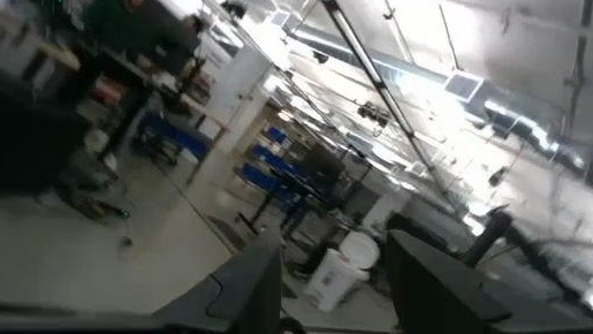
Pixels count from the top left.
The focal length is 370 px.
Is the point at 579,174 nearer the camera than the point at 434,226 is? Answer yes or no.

yes

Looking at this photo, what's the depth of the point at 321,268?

356cm

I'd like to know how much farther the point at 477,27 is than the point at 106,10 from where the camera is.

46cm

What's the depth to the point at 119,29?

263cm

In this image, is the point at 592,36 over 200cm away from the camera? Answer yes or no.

yes

